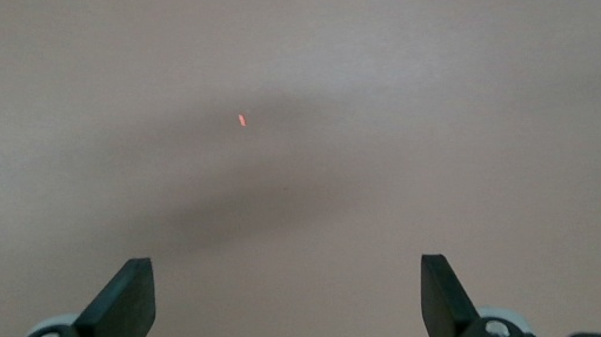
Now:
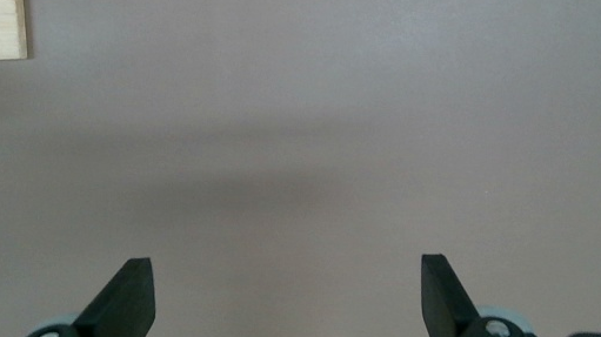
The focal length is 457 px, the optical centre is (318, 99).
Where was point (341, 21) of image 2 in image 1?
[302, 213]
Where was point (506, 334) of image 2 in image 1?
on the gripper
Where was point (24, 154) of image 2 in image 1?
out of view
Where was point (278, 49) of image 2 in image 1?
[222, 268]
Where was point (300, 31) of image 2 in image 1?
[248, 237]
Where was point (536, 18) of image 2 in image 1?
[556, 158]
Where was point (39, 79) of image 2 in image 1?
out of view
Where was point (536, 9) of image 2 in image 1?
[554, 148]
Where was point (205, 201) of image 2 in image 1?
out of view
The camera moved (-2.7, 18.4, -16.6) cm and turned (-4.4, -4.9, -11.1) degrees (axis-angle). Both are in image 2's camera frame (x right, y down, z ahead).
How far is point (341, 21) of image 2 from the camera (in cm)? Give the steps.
Same point in image 1: (302, 213)
Lens distortion: small
Without the rotation = (302, 213) rotated by (4.4, 4.9, 11.1) degrees = (323, 175)
Disparity in y = 175 − 21 = 154 px
Pixels from centre = 175 − 99 = 76 px
Depth = (focal length × move down − pixels from centre × move ahead) / disparity = (457 × 18.4 − 76 × (-16.6)) / 154 = (8408.8 − (-1261.6)) / 154 = 9670.4 / 154 = 62.8 cm
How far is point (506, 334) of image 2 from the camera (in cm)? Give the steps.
Same point in image 1: it moves with the camera, so can't triangulate
Estimated depth ≈ 10.2 cm
